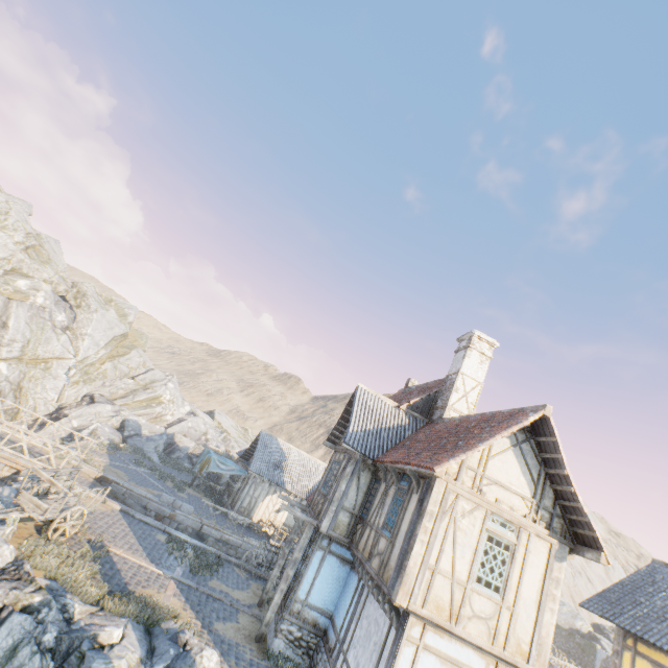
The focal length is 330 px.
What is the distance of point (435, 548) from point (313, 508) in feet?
24.7

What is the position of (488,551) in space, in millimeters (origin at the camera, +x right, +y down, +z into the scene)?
(3977, 5584, 8570)

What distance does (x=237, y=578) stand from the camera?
15328 millimetres

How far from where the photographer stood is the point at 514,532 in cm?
883

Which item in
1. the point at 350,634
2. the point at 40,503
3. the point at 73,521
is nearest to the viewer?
the point at 350,634

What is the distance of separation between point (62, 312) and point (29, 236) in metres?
8.30

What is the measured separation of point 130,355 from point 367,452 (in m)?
36.7

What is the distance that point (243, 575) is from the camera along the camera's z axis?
16.0 m

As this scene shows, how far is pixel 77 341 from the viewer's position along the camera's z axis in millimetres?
33719

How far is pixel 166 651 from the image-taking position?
8.41 m

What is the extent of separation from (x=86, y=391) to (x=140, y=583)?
28744 millimetres

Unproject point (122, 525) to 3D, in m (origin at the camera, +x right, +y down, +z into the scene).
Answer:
(-9.24, 8.38, 14.61)

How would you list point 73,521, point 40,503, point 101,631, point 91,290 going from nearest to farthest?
point 101,631 → point 40,503 → point 73,521 → point 91,290

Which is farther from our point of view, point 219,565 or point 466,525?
point 219,565

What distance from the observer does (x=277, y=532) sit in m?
23.5

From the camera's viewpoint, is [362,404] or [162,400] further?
[162,400]

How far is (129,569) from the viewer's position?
11.7 meters

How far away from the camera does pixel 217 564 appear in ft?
51.7

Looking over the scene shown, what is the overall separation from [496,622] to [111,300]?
4569 cm

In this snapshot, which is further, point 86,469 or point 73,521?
point 86,469

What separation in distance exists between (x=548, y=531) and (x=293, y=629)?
350 inches

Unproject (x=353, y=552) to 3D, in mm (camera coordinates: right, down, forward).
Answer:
(682, 7728, 11805)

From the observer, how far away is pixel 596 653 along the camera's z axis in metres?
36.2
